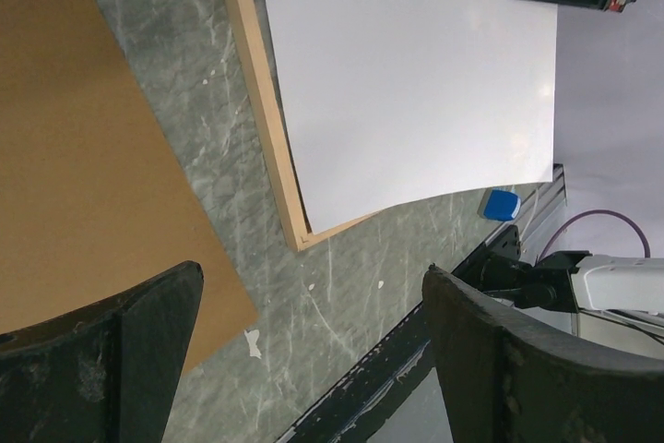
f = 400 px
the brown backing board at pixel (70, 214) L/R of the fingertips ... left
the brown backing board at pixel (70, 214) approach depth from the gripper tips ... 10.1 centimeters
